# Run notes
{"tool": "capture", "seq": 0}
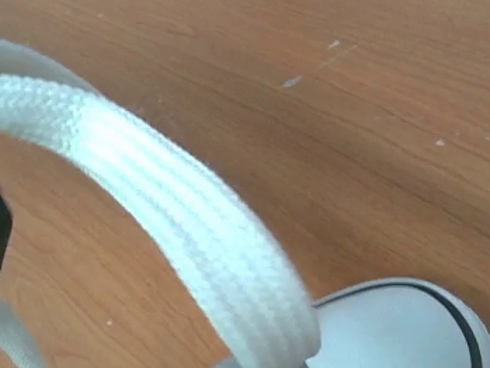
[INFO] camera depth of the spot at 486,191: 24 cm
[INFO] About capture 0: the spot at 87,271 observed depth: 28 cm
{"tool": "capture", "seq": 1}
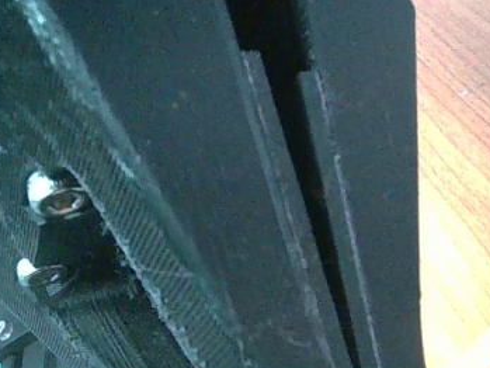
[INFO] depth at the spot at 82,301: 8 cm
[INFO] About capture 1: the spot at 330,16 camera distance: 6 cm
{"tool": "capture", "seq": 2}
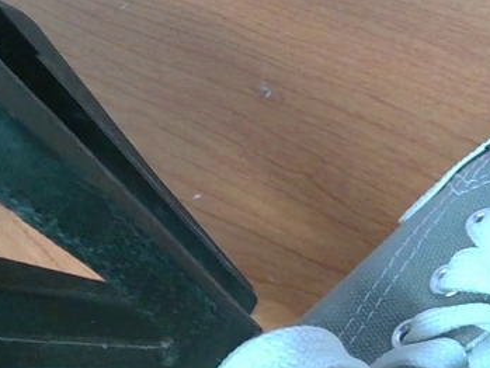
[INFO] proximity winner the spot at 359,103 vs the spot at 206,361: the spot at 206,361
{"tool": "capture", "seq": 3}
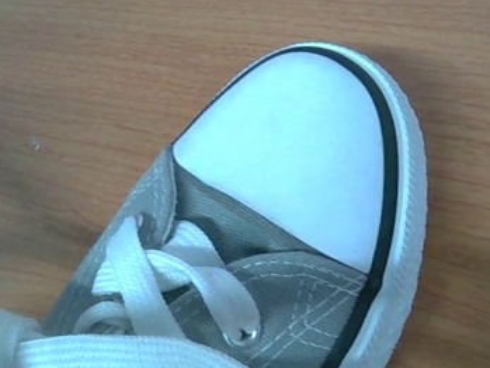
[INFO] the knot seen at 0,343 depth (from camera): 12 cm
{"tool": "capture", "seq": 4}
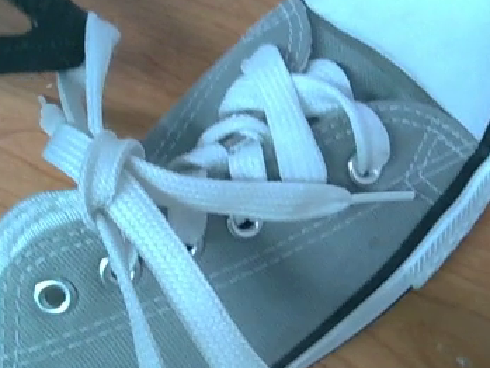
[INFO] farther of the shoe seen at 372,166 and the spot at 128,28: the spot at 128,28
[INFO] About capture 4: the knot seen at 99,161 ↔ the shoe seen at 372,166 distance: 7 cm
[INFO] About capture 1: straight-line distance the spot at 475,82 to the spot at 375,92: 23 cm
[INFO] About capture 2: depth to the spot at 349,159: 19 cm
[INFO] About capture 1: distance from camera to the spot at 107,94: 5 cm
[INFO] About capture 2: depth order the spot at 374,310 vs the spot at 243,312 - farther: the spot at 374,310
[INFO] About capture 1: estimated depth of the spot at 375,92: 6 cm
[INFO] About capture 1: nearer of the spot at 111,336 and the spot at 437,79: the spot at 111,336
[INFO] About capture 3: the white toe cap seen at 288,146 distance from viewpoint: 14 cm
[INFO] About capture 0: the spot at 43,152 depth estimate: 36 cm
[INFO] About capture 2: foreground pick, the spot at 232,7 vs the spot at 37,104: the spot at 37,104
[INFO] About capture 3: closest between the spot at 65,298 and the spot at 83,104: the spot at 65,298
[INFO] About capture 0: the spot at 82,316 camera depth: 27 cm
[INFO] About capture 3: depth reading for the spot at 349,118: 14 cm
